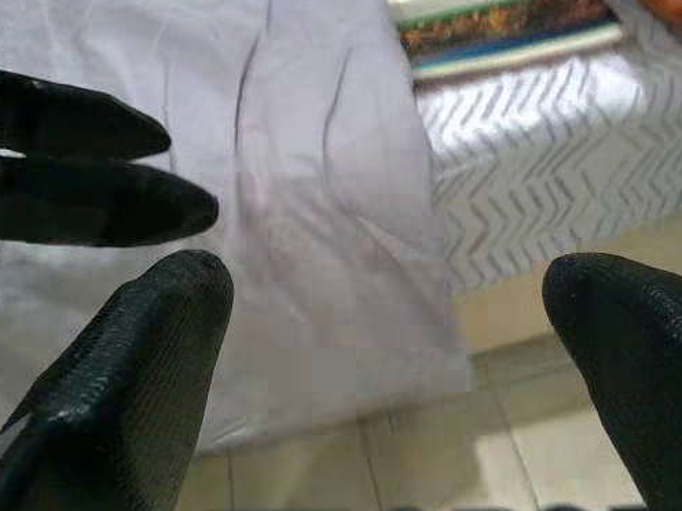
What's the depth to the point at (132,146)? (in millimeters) 237
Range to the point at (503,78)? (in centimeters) 46.8
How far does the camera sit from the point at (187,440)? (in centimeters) 8.3
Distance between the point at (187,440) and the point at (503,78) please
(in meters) 0.455
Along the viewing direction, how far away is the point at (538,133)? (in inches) 17.8
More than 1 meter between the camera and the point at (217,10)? No.
